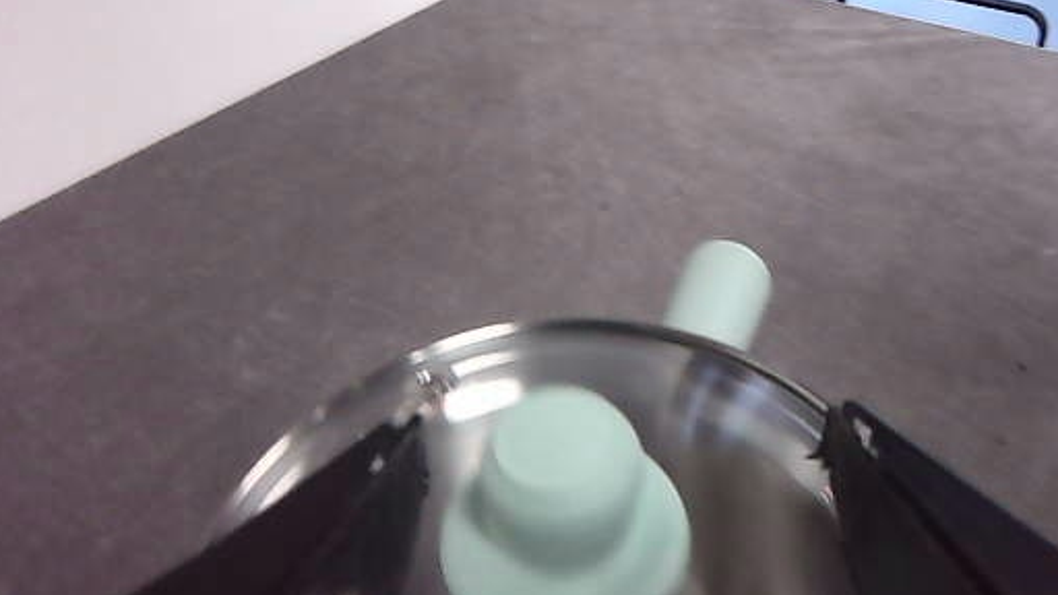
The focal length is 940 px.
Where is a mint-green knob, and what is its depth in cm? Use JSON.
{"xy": [565, 542], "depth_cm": 17.4}
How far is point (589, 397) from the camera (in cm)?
19.1
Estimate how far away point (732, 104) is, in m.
0.676
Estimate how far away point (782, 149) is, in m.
0.625
